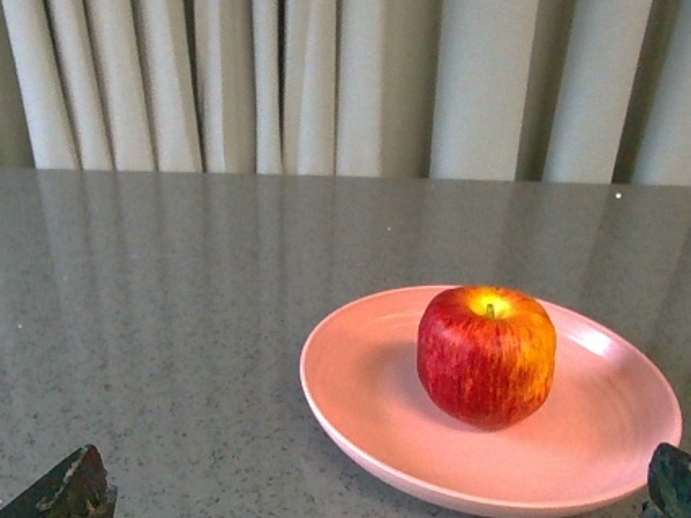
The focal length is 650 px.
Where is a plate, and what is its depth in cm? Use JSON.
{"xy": [600, 439], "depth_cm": 32.7}
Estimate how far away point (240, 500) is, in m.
0.296
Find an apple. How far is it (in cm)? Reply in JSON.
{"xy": [487, 354], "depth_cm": 30.5}
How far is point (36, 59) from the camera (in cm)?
66.0
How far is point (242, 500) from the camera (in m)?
0.296
